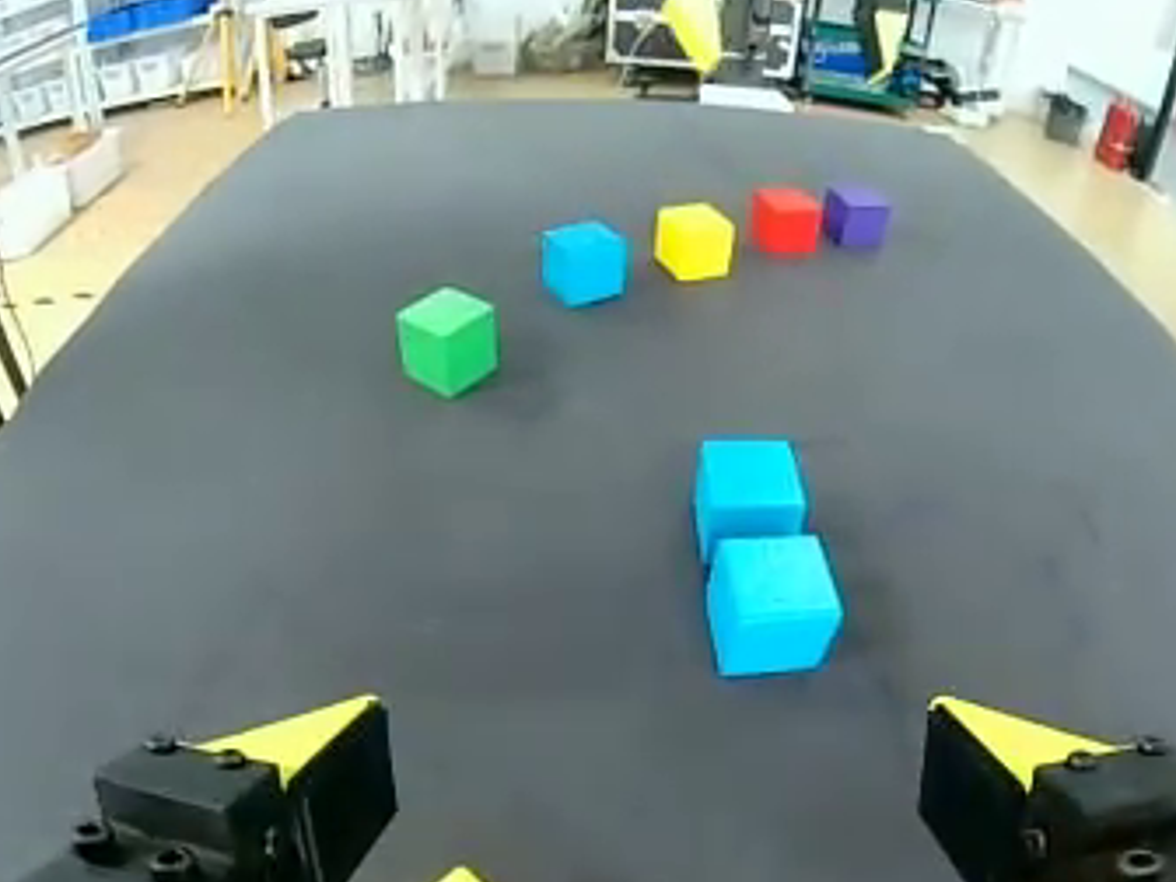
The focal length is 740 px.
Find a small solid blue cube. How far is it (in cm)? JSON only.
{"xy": [775, 600], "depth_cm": 19.6}
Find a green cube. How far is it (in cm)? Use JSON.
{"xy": [446, 334], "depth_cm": 27.6}
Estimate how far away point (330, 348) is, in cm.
31.3
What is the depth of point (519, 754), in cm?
18.4
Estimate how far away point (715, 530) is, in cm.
22.8
